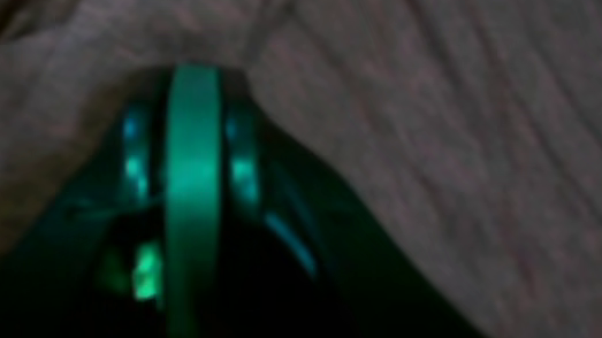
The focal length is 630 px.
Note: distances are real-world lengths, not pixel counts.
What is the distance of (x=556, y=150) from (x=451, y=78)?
0.080ft

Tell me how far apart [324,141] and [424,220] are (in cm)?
2.4

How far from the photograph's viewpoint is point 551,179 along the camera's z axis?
0.130 meters

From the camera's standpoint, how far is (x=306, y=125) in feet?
0.391

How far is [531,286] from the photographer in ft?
0.421

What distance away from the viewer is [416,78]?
12.5 centimetres

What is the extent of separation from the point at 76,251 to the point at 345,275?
30 mm

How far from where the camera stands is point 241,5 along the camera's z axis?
0.372 ft

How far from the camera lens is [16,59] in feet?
0.350

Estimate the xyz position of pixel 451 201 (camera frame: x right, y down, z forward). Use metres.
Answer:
(0.028, 0.006, 0.126)

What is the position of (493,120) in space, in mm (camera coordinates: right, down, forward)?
(36, -9, 128)

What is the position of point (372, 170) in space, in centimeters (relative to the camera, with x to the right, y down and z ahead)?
(1.3, 0.0, 12.2)

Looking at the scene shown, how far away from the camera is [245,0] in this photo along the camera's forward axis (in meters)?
0.114

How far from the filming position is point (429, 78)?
0.413ft

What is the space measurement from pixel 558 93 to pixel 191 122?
77 millimetres

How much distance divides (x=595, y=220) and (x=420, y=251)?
0.035 metres

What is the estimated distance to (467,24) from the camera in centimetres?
12.7
